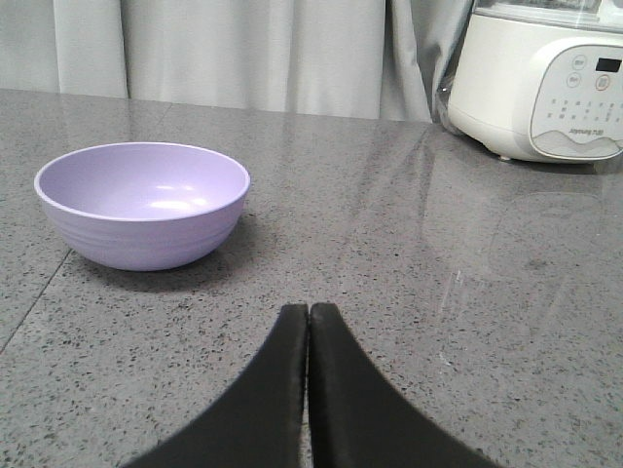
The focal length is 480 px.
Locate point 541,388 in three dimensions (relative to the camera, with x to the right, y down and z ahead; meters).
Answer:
(0.126, 0.093, 0.269)

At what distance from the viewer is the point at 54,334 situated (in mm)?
267

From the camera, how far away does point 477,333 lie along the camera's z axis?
1.005ft

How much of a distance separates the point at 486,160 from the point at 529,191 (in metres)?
0.100

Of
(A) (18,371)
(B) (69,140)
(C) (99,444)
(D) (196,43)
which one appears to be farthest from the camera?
(D) (196,43)

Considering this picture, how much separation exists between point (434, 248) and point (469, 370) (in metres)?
0.143

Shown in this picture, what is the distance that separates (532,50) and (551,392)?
1.394 feet

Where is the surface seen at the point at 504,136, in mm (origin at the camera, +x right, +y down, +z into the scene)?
(239, -102, 608)

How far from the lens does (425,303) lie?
330mm

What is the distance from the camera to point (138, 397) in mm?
235

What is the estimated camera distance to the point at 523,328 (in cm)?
31.7

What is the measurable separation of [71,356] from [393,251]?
9.40 inches

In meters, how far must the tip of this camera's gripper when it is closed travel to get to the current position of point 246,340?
0.167

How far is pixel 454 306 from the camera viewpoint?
330 mm

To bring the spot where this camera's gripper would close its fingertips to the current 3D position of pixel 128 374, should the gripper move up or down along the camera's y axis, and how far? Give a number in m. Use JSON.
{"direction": "down", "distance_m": 0.048}

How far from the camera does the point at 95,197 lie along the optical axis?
356 mm

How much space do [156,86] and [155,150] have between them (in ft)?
1.288

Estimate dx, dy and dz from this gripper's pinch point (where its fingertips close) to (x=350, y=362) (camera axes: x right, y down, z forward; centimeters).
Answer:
(0.7, -0.4, -3.1)

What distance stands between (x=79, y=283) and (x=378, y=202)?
27.6 centimetres

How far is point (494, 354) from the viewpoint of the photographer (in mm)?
291

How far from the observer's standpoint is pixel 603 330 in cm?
32.4

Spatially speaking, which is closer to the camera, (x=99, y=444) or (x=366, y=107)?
(x=99, y=444)

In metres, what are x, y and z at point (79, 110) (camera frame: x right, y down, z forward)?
(-0.305, -0.143, 0.643)

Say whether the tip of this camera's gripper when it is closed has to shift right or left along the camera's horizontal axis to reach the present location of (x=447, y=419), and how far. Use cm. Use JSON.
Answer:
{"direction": "right", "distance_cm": 6.7}

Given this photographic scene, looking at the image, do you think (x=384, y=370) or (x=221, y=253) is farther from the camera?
(x=221, y=253)

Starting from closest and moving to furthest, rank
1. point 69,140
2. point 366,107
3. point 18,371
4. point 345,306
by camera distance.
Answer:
point 18,371
point 345,306
point 69,140
point 366,107

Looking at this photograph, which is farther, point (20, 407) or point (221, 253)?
point (221, 253)
